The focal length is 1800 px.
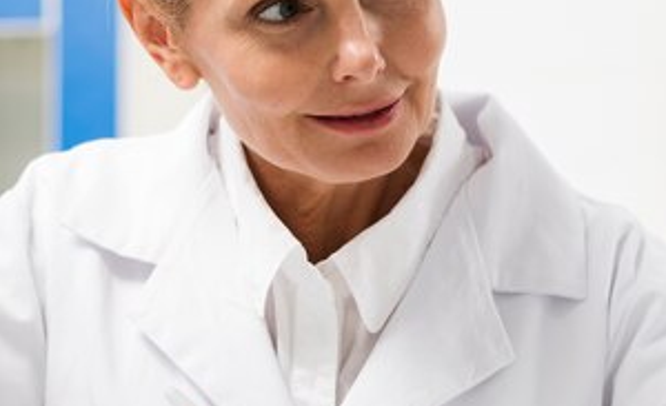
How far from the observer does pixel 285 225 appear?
2122mm

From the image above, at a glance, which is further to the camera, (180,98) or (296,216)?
(180,98)

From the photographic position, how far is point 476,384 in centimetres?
199

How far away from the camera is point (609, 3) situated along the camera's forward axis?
3930mm

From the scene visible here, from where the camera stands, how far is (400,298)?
2.06 metres

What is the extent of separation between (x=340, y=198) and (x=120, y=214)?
0.90ft

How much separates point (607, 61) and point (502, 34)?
0.23m

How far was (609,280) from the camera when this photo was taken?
2096mm

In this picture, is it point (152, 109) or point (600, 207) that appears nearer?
point (600, 207)

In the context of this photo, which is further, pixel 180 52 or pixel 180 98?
pixel 180 98

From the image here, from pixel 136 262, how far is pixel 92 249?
6 cm

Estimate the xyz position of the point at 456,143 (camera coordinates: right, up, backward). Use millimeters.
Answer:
(145, 70, -2126)

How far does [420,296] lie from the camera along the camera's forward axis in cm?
203

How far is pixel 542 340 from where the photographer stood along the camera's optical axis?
6.73 ft

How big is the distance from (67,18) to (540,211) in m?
1.99

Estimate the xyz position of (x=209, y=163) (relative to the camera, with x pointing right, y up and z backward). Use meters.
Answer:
(-0.15, 0.05, -2.19)

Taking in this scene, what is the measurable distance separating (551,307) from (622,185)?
1.90m

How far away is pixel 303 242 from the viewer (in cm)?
214

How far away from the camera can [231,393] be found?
1.98 m

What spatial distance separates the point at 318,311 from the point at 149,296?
0.68 feet

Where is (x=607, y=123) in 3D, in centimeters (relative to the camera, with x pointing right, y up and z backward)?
(59, 17, -393)
